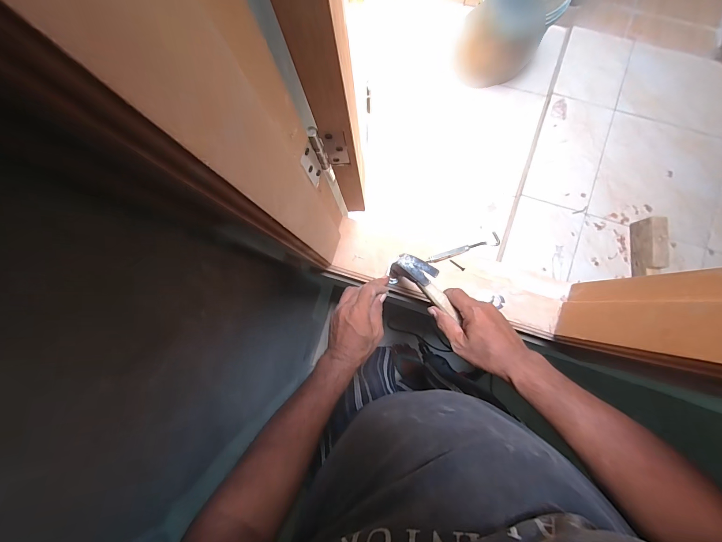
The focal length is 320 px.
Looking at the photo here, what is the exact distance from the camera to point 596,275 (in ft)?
4.269

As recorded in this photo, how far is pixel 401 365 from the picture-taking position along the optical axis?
130.1cm

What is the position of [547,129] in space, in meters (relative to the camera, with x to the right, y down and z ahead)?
(0.824, -0.624, 1.401)

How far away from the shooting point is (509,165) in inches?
56.75

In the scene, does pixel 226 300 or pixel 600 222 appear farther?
pixel 600 222

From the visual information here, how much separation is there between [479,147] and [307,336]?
122.1cm

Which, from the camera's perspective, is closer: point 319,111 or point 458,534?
point 458,534

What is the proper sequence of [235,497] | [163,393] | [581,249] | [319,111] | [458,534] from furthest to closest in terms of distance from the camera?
1. [581,249]
2. [163,393]
3. [235,497]
4. [319,111]
5. [458,534]

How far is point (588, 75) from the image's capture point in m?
1.419

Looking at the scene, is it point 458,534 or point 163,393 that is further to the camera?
point 163,393

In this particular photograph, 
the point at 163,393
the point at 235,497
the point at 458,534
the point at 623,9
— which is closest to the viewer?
the point at 458,534

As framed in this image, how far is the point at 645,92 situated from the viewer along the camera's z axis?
138.3 cm

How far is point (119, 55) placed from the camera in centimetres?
10.4

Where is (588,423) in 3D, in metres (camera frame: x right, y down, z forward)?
(0.252, 0.170, 0.351)

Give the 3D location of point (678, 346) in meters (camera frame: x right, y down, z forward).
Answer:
(0.309, 0.074, 0.308)

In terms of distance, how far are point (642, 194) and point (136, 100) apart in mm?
1808

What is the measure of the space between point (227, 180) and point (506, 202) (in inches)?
56.07

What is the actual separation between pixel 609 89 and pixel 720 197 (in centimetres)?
64.3

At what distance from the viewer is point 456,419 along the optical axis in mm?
330

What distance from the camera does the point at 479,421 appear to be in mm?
332

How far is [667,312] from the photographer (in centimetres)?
32.9

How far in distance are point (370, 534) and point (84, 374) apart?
265 millimetres

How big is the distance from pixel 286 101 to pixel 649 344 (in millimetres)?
437
